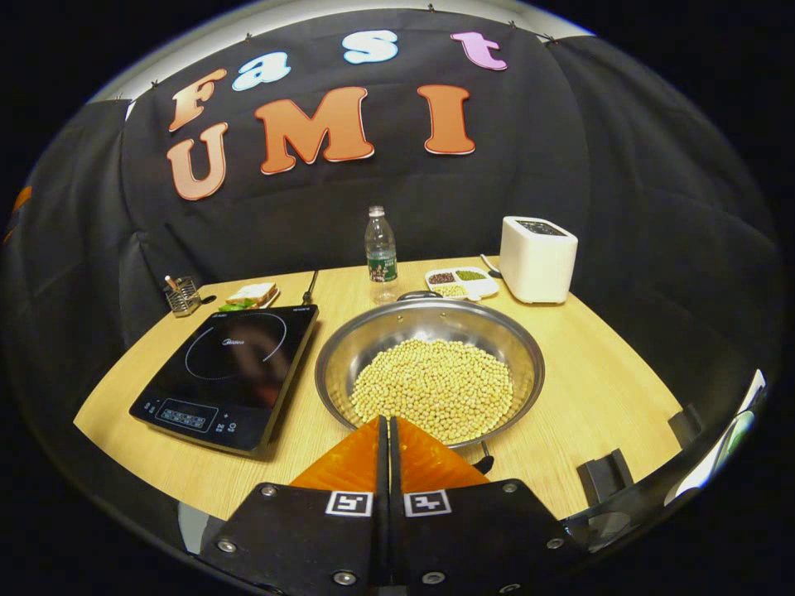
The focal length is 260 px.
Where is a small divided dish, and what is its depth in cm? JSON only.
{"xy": [444, 280], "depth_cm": 63.1}
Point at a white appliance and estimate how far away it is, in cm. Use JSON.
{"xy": [536, 266], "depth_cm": 45.4}
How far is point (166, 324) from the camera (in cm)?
54.8
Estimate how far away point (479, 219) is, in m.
0.816
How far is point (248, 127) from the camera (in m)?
0.587
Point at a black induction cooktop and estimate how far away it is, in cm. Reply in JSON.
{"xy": [212, 396], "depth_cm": 25.3}
